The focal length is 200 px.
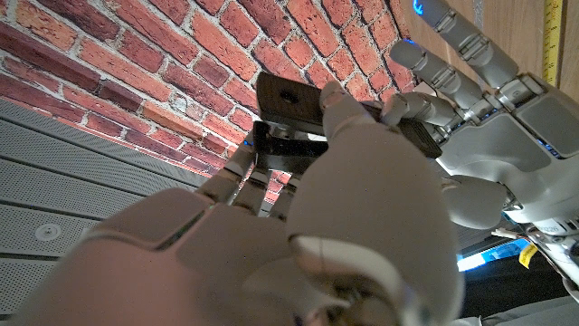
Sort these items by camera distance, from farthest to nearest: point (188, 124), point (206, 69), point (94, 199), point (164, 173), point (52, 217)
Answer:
point (164, 173) > point (94, 199) > point (52, 217) > point (188, 124) > point (206, 69)

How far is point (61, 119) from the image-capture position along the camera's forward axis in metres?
0.563

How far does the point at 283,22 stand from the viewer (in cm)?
50.9

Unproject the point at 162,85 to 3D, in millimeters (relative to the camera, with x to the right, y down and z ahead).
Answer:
(-357, -213, 551)

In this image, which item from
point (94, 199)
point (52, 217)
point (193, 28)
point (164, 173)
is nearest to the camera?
point (193, 28)

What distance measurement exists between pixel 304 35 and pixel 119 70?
476 millimetres

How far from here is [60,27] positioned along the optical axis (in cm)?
42.6

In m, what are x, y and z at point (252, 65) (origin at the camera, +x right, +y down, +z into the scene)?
(-0.112, -0.270, 0.566)

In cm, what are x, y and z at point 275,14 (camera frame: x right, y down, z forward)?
(-4.3, -35.3, 49.4)

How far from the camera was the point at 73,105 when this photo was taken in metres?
0.536

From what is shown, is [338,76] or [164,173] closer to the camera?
[338,76]

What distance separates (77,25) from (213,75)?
276 mm

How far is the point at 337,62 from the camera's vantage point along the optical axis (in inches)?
24.36

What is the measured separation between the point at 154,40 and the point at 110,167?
3.590ft

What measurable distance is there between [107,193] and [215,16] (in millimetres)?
1169

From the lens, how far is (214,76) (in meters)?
0.564

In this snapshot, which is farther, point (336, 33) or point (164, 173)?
point (164, 173)

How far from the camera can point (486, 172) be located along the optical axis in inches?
7.16

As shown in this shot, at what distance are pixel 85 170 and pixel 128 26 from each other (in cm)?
105.4

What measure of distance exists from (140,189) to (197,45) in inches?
44.48

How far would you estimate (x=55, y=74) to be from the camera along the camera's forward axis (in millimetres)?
477

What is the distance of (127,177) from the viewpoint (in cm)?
124.9

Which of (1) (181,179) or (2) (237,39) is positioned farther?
(1) (181,179)
